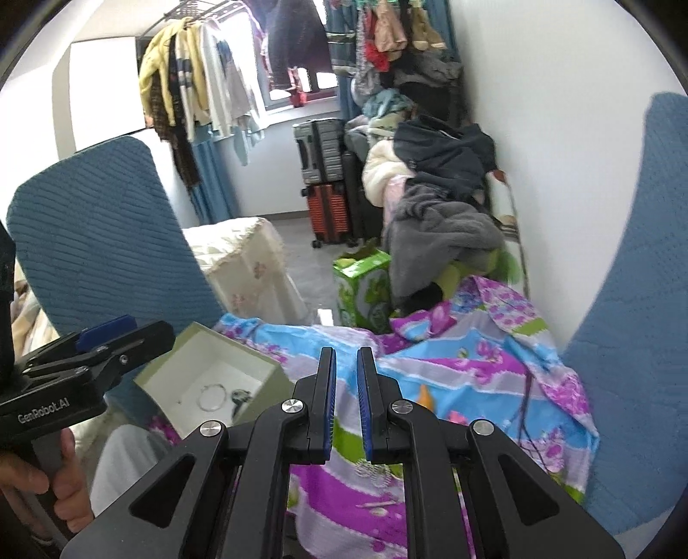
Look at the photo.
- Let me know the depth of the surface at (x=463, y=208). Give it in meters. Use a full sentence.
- The surface at (x=463, y=208) appears at a camera distance of 0.657 meters.
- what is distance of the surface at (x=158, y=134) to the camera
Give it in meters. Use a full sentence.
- The surface at (x=158, y=134) lies at roughly 1.030 meters from the camera.
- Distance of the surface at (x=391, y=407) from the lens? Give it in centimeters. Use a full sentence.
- The surface at (x=391, y=407) has a depth from the camera of 7.5 centimeters.
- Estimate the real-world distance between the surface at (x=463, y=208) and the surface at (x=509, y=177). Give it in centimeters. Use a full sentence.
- In the real scene, the surface at (x=463, y=208) and the surface at (x=509, y=177) are separated by 32.7 centimeters, point to point.
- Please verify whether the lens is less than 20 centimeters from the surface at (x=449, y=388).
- no
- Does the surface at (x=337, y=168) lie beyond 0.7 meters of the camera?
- yes
